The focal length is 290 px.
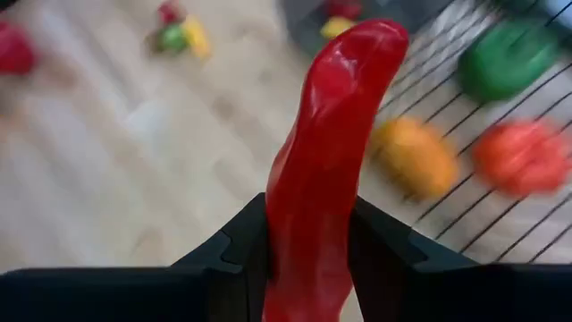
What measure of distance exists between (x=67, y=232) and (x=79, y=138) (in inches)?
4.60

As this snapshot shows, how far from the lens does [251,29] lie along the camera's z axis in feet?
1.294

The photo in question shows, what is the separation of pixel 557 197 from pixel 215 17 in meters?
0.463

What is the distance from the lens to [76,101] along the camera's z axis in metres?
0.383

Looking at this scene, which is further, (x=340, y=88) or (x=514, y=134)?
(x=514, y=134)

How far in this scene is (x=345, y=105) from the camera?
0.078 m

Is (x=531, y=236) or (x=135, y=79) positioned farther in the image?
(x=135, y=79)

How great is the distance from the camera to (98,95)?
0.383 meters

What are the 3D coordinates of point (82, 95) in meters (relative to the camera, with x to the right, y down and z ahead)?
(-0.270, -0.085, 0.385)

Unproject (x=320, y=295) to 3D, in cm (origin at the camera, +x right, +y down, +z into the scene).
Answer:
(1.2, 4.6, 9.7)

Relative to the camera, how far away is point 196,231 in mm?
326

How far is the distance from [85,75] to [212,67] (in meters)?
0.178

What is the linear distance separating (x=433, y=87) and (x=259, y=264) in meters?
0.354

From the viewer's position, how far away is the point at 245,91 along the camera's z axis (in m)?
0.369

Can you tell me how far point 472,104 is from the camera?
13.40 inches

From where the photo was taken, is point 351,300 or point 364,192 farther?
point 364,192

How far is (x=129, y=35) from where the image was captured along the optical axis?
406 mm
